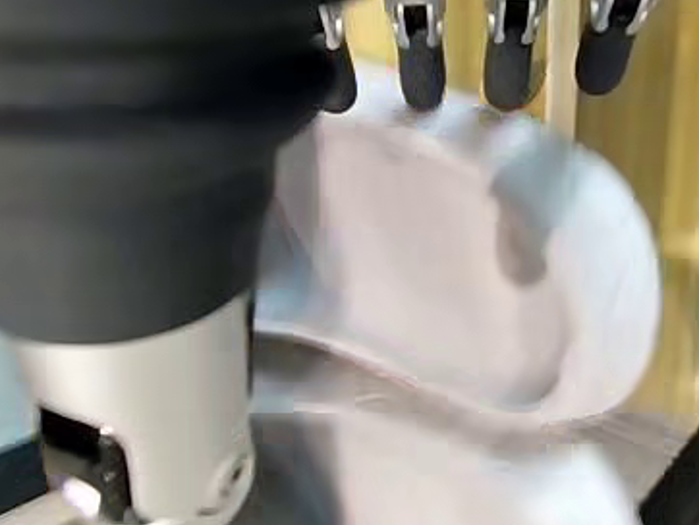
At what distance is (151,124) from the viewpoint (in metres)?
0.05

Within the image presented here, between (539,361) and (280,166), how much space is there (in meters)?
0.09

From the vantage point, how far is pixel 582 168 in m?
0.14

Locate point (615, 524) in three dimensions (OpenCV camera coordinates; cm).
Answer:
(6.2, 6.1, 14.2)

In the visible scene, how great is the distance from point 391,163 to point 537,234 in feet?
0.14

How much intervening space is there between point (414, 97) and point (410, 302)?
0.06 m

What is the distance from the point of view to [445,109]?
0.15m

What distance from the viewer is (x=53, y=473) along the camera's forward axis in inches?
2.94

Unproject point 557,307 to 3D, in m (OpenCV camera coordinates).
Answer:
(0.051, 0.011, 0.147)

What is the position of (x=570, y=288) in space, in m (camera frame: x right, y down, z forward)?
(0.054, 0.006, 0.144)

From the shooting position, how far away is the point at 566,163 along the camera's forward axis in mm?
140

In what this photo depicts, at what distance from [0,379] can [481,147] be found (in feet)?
0.72

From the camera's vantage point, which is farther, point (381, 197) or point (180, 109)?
point (381, 197)

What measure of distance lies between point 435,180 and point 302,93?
9.7cm

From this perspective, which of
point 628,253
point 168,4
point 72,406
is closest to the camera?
point 168,4

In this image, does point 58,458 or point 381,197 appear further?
point 381,197

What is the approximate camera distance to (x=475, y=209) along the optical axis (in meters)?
0.15

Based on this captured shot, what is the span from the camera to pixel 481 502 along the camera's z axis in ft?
0.51

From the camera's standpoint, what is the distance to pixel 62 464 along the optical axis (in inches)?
2.92

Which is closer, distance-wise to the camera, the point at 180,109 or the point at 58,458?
the point at 180,109

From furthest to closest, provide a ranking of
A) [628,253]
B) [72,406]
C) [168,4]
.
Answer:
1. [628,253]
2. [72,406]
3. [168,4]

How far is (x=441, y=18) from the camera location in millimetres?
132
